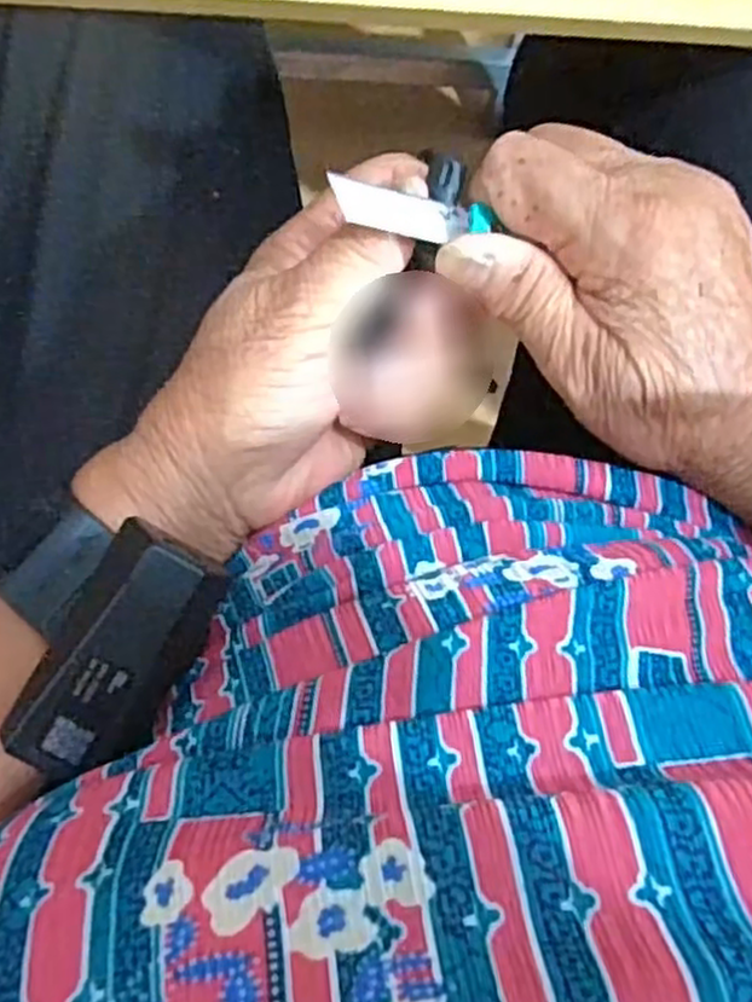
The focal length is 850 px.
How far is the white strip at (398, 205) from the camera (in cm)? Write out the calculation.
Opposite edges: (331, 193), (469, 227)
Real size ≈ 4.1 cm
Size in the image = √((469 − 331)² + (227 − 193)²) = 142 px
Depth = focal length × real size / size in the image = 850 × 4.1 / 142 = 24.5 cm
